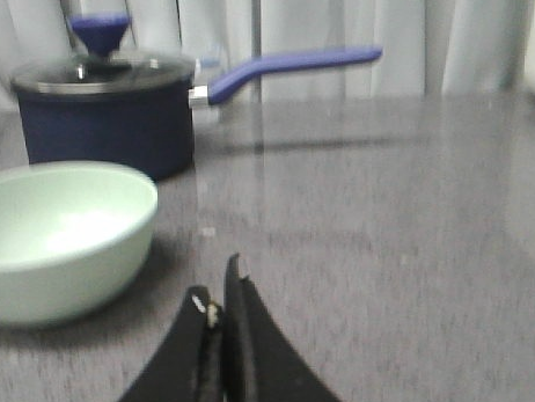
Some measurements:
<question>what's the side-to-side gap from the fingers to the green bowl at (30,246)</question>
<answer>left by 12.5 cm</answer>
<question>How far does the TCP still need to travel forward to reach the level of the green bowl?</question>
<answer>~24.8 cm</answer>
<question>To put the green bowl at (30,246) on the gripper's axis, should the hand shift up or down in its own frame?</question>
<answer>down</answer>
